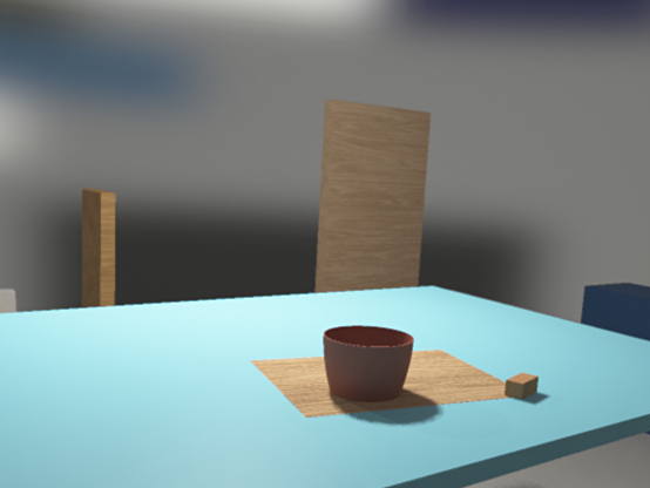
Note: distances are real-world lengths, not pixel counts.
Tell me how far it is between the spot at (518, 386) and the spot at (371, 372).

Approximately 25.0 centimeters

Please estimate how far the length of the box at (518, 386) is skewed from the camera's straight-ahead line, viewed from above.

Approximately 40 degrees

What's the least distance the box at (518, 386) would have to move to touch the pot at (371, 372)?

Approximately 16.1 centimeters

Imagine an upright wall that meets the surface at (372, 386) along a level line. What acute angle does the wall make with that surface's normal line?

Approximately 77 degrees

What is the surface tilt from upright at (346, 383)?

Approximately 13 degrees

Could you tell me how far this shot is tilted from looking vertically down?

Approximately 84 degrees

